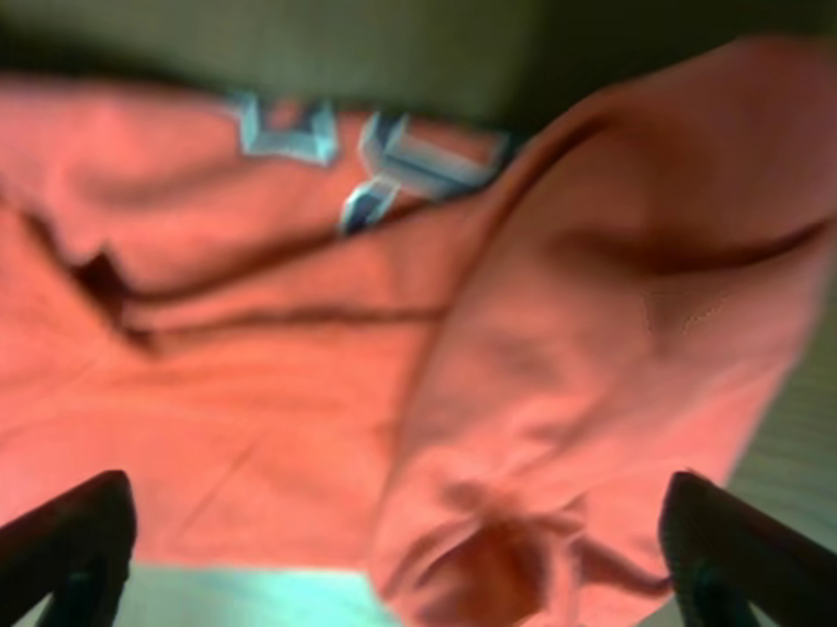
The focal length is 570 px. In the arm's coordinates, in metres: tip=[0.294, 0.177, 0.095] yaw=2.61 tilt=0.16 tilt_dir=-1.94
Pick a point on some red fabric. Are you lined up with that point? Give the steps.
Red fabric: pixel (407, 401)
Spot straight below the gripper: (404, 350)
Offset right in the image ≈ 0.001 m
Offset up in the image ≈ -0.018 m
Image right, in the arm's axes = (cos(yaw), sin(yaw)) = (cos(2.61), sin(2.61)) = (-0.862, 0.507)
Image up, in the arm's axes = (-sin(yaw), cos(yaw)) = (-0.507, -0.862)
Move = offset right × image right + offset up × image up = 0.001 × (-0.862, 0.507) + (-0.018) × (-0.507, -0.862) = (0.008, 0.016) m
New position = tip + move = (0.294, 0.177) + (0.008, 0.016) = (0.302, 0.193) m
Length of the move = √(0.008² + 0.016²) = 0.018 m
Lined up (within 0.02 m)? 0.018 < 0.02, so yes
